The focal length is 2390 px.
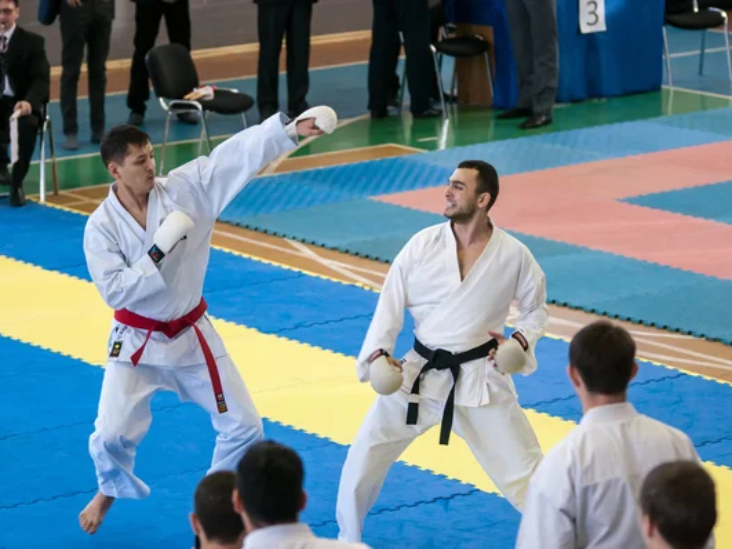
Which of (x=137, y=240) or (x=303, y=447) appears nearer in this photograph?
(x=137, y=240)

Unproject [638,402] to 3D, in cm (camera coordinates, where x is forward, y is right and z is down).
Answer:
(1150, 131, 61)

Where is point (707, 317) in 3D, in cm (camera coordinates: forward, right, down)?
(1346, 192, 24)

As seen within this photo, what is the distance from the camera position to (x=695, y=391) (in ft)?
38.5

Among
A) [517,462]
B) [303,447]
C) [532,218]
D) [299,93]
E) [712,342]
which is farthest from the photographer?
[299,93]

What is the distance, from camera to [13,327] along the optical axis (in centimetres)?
1378

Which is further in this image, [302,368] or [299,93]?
[299,93]

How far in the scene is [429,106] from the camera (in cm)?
2297

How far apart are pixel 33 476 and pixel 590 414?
4.62 m

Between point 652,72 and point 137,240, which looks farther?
point 652,72

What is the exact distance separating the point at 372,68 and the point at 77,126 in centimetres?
282

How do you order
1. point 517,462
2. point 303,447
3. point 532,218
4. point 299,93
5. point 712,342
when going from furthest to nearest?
point 299,93 > point 532,218 > point 712,342 > point 303,447 > point 517,462

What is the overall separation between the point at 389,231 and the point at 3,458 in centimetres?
645

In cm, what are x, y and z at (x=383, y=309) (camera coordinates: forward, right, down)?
(861, 6, 13)

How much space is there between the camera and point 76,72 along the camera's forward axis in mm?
20770

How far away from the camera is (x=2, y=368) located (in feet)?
41.4

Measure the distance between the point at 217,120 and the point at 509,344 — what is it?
589 inches

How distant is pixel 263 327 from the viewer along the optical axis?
44.7 ft

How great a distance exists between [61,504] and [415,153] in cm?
1102

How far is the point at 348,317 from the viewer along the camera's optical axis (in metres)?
13.8

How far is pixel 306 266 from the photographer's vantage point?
15.6 metres

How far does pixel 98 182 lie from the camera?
19.3m

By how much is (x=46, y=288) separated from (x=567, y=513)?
9.34 meters
